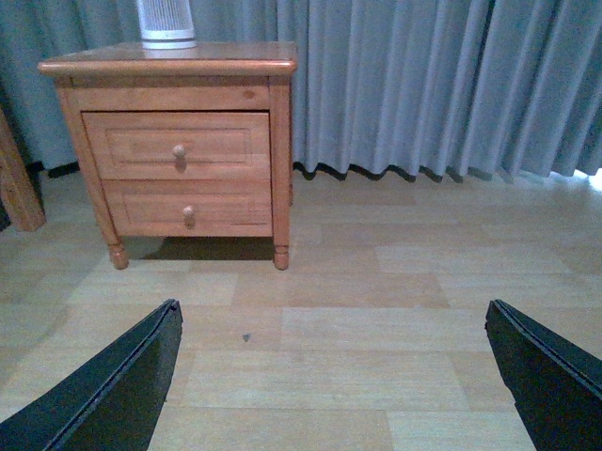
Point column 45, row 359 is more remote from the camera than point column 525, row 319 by 63 centimeters.
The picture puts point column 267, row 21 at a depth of 103 centimeters.
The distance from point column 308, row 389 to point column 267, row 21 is 94 centimeters.
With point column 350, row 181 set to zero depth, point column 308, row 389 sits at -79 centimeters.
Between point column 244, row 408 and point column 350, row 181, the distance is 101 centimeters.
